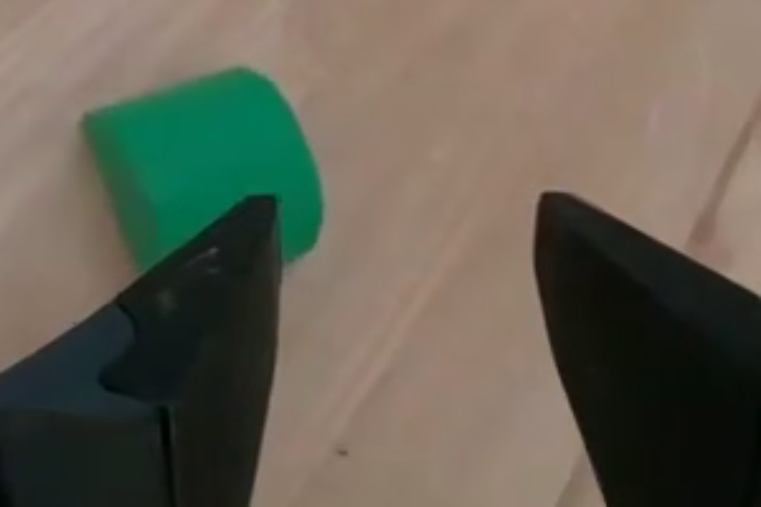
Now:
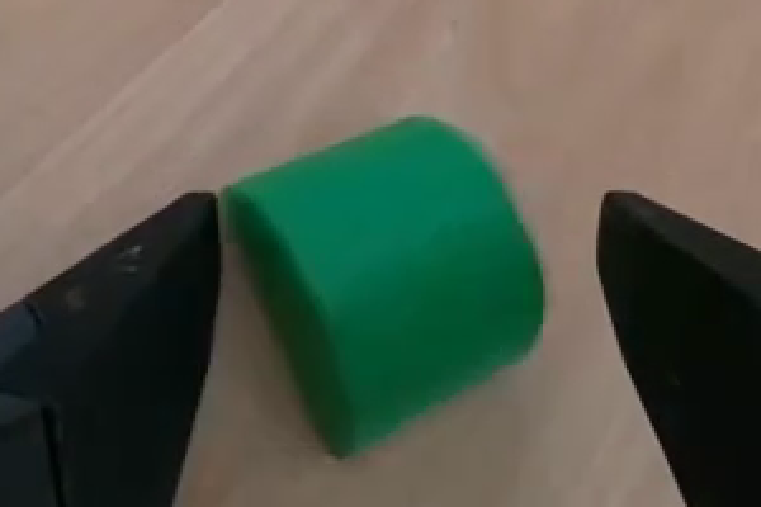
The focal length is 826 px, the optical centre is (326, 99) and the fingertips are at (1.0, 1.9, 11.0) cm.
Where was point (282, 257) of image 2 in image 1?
[125, 168]
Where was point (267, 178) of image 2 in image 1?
[117, 111]
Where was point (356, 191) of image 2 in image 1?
[183, 120]
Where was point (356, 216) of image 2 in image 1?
[181, 139]
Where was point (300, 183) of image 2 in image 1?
[144, 116]
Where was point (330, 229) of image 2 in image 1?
[161, 147]
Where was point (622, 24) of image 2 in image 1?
out of view
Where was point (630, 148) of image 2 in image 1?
[419, 93]
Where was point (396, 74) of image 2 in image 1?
[231, 32]
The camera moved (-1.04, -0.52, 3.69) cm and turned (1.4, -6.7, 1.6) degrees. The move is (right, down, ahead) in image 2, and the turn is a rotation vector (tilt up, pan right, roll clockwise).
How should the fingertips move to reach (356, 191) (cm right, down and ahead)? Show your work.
Same point in image 1: (183, 120)
Lens distortion: small
Without the rotation = (183, 120) rotated by (-1.4, 6.7, -1.6) degrees = (282, 142)
Shift in x = 282 − 356 = -74 px
Pixels from centre = 282 − 326 = -44 px
Depth = (focal length × move right − pixels from centre × move ahead) / shift = (826 × (-1.04) − (-44) × 3.69) / (-74) = (-859.04 − (-162.36)) / (-74) = -696.68 / (-74) = 9.4 cm
Right of the camera = (x − centre x) × depth / focal length = (356 − 326) × 9.4 / 826 = 0.3 cm
Down from the camera = (y − centre y) × depth / focal length = (191 − 99) × 9.4 / 826 = 1.0 cm
From the fingertips = (right, down, depth) − fingertips = (0.3, 1.0, 9.4) − (1.0, 1.9, 11.0) = (-0.7, -0.9, -1.6) cm
Between the fingers? maybe
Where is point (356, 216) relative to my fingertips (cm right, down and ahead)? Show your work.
Same point in image 1: (181, 139)
Lens distortion: small
Without the rotation = (181, 139) rotated by (-1.4, 6.7, -1.6) degrees = (280, 161)
Shift in x = 280 − 356 = -76 px
Pixels from centre = 280 − 326 = -46 px
Depth = (focal length × move right − pixels from centre × move ahead) / shift = (826 × (-1.04) − (-46) × 3.69) / (-76) = (-859.04 − (-169.74)) / (-76) = -689.3 / (-76) = 9.1 cm
Right of the camera = (x − centre x) × depth / focal length = (356 − 326) × 9.1 / 826 = 0.3 cm
Down from the camera = (y − centre y) × depth / focal length = (216 − 99) × 9.1 / 826 = 1.3 cm
From the fingertips = (right, down, depth) − fingertips = (0.3, 1.3, 9.1) − (1.0, 1.9, 11.0) = (-0.7, -0.6, -1.9) cm
Between the fingers? maybe
